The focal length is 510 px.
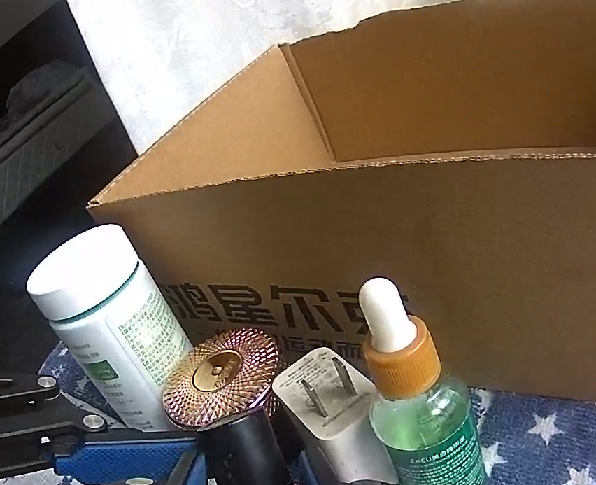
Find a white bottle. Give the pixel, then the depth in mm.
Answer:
(111, 320), 206 mm

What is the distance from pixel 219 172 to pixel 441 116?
162mm

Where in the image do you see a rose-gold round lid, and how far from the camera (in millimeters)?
[223,372], 210 millimeters

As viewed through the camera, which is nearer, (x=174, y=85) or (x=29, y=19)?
(x=174, y=85)

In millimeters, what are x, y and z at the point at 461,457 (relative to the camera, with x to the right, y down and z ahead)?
(52, 64, 146)

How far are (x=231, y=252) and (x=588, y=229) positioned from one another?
14.1cm

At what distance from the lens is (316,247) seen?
7.57 inches

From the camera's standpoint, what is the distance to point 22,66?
230.0 centimetres

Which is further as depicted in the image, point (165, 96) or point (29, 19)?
point (29, 19)

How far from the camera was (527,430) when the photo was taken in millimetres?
180

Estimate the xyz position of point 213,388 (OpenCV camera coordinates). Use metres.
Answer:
(-0.034, 0.059, 0.205)

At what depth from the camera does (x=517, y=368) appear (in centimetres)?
18.5

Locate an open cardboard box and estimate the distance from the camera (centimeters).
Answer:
[573,292], 14.9 centimeters

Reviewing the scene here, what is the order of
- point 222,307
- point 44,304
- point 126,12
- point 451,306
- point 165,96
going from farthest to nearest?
point 165,96 > point 126,12 > point 222,307 > point 44,304 > point 451,306

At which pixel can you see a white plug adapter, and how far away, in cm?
(328, 411), 16.9 cm

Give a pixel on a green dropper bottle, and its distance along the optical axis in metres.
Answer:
[426, 404], 0.142 metres

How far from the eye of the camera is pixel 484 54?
1.026 ft

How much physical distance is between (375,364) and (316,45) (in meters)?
0.29

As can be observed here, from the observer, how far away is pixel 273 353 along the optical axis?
211 mm

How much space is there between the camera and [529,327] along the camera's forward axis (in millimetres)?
168

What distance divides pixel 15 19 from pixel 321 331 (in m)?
2.70

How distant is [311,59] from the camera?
377 millimetres

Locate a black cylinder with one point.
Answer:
(254, 460)
